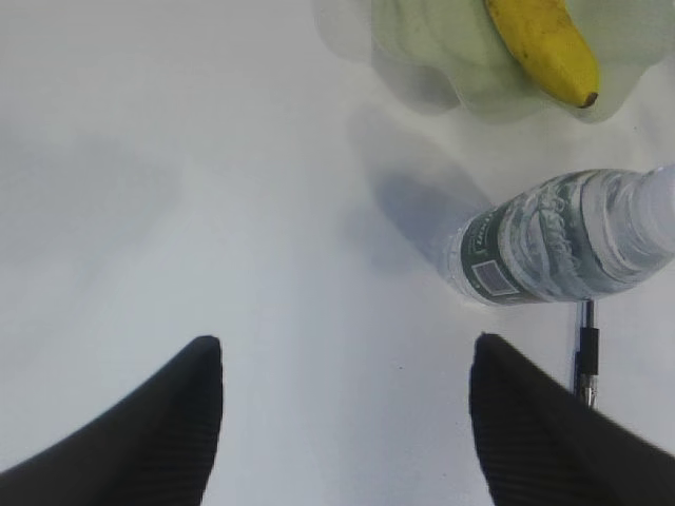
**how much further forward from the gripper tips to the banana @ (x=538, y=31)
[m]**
0.259 m

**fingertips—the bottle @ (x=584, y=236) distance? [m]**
0.139 m

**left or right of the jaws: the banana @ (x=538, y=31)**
right

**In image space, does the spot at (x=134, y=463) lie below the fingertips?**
yes

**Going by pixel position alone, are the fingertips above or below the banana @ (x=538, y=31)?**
below

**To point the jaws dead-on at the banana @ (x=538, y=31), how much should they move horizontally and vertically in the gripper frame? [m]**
right: 0.125 m and up: 0.075 m

